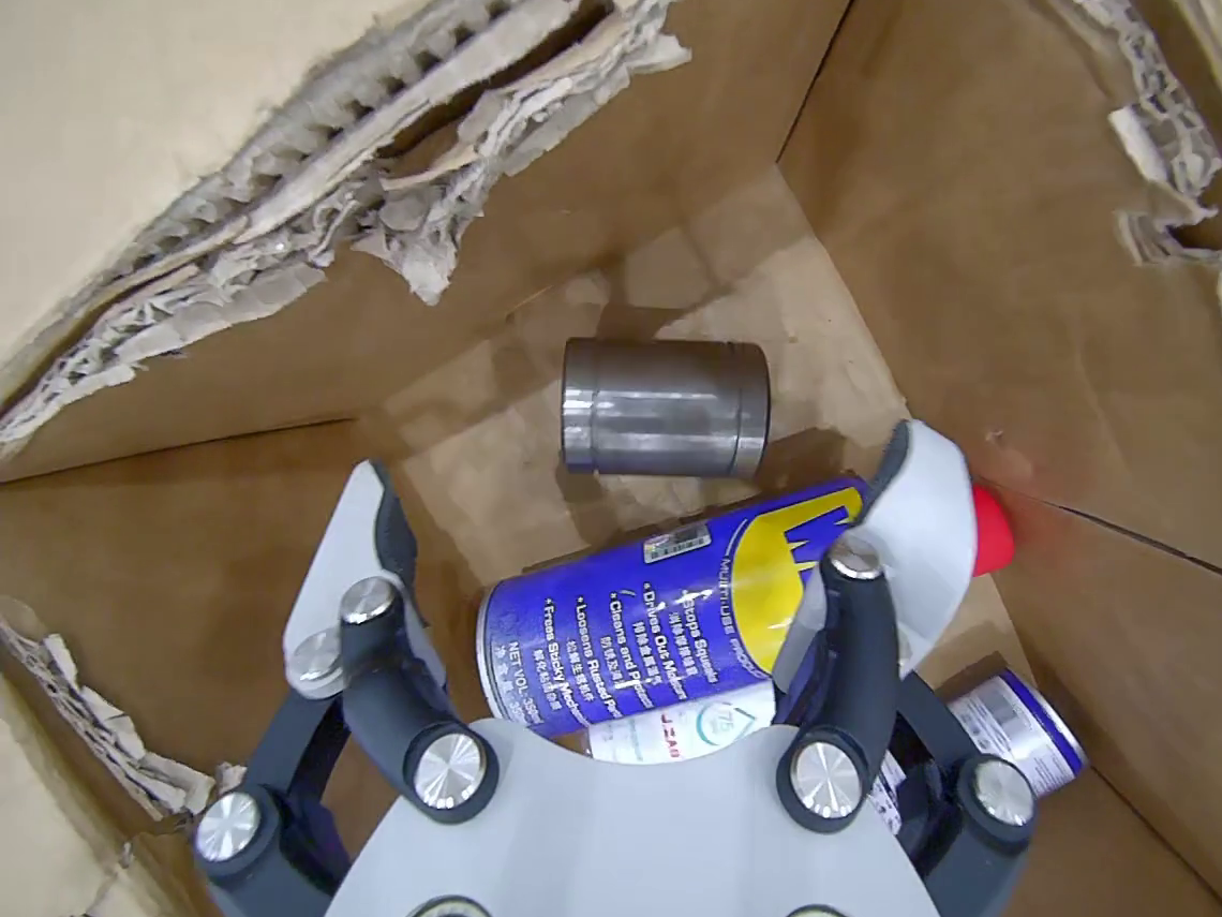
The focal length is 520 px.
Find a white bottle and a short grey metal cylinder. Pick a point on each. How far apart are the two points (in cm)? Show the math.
White bottle: at (671, 729), depth ≈ 20.3 cm
Short grey metal cylinder: at (664, 408), depth ≈ 17.7 cm
Offset in the image plane ≈ 12.6 cm
Depth offset = 20.3 - 17.7 = 2.6 cm
Straight-line distance = √(offset in the image plane² + depth offset²) = √(12.6² + 2.6²) = 12.9 cm
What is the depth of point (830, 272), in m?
0.21
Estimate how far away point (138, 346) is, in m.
0.09
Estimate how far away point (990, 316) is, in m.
0.12
